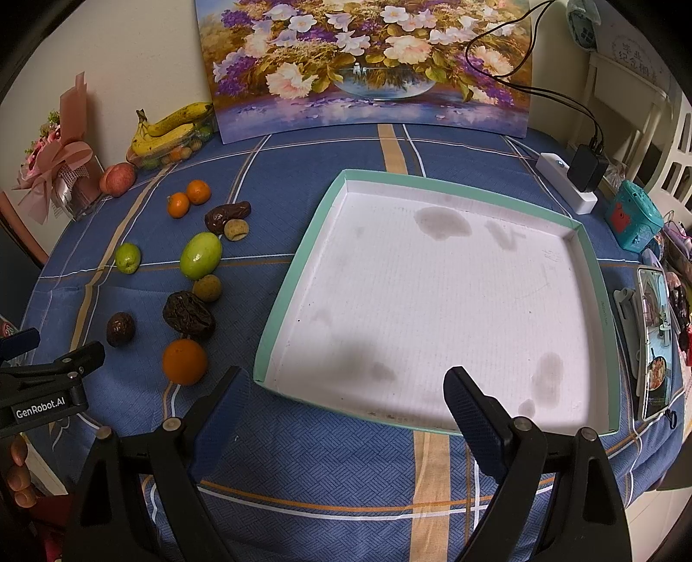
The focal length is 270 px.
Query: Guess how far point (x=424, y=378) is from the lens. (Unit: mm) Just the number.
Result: 177
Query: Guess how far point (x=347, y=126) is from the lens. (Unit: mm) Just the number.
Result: 388
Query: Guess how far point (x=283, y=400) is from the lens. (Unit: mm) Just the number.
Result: 179
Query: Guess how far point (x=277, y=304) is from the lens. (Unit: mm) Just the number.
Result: 191
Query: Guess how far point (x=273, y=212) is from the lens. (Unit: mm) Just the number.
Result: 280
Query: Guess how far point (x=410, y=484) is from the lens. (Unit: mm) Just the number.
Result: 140
